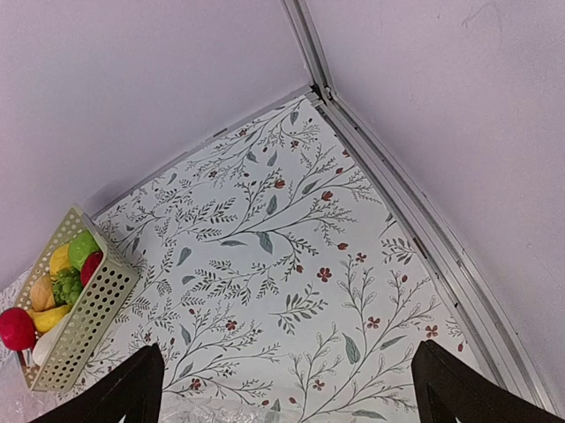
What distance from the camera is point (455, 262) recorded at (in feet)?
0.959

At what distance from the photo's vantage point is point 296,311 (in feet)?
1.065

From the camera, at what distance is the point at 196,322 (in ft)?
1.171

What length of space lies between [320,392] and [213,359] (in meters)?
0.135

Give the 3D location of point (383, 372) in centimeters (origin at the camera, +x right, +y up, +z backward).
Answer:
(9.9, -16.2, -26.0)

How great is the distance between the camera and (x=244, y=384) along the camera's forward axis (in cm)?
29.8

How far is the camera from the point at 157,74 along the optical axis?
0.427 meters

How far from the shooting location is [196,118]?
0.517 m

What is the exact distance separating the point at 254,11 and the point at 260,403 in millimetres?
541

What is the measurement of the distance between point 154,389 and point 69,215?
52.0 cm

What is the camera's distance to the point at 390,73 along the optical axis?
288 millimetres

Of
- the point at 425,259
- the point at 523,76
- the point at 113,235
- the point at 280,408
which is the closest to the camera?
the point at 523,76

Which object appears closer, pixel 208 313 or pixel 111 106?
pixel 208 313

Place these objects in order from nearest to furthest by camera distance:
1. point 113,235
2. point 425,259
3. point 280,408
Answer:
point 280,408
point 425,259
point 113,235

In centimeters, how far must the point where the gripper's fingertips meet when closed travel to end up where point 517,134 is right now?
19.0

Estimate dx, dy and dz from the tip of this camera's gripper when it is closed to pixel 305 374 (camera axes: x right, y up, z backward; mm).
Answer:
(21, -121, -191)

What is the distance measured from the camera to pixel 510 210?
19.3 cm

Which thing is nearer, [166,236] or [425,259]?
[425,259]

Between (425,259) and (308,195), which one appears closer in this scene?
(425,259)

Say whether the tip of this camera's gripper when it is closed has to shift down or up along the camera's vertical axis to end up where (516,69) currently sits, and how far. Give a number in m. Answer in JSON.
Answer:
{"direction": "up", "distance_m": 0.134}

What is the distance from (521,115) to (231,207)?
1.225 ft

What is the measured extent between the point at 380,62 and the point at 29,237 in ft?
2.613

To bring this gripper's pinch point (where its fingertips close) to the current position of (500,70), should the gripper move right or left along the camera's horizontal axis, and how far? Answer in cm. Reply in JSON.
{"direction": "right", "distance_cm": 13.1}

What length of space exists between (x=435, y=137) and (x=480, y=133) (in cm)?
7.6

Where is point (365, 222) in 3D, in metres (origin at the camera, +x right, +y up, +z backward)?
(0.098, -0.015, -0.351)

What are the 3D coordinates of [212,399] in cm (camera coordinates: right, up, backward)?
(-8.4, -22.2, -29.8)

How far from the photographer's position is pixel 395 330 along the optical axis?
10.92 inches
